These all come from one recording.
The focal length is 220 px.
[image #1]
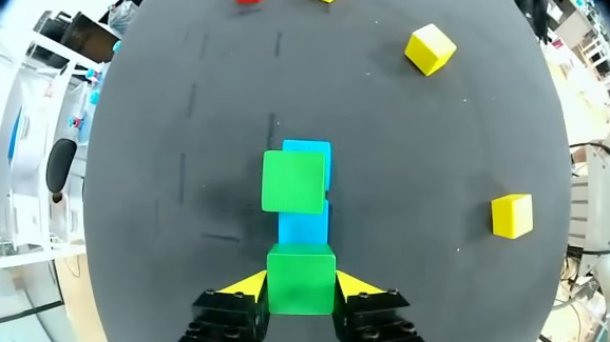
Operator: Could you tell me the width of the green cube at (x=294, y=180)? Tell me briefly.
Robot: Approximately 0.030 meters.
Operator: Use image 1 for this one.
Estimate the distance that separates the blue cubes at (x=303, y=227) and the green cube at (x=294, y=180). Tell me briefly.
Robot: It's about 0.041 meters.
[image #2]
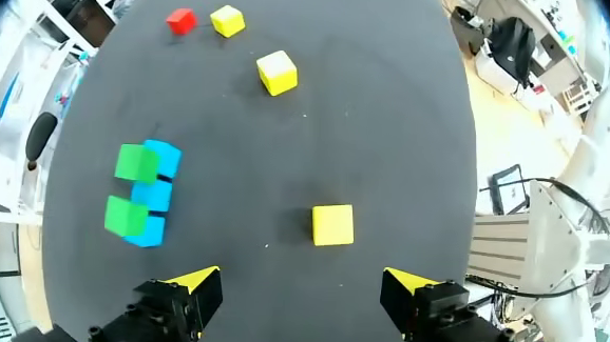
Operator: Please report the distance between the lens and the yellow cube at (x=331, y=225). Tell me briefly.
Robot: Estimated at 0.166 meters.
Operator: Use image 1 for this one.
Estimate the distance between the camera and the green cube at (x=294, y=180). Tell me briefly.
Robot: The green cube at (x=294, y=180) sits about 0.104 meters away.
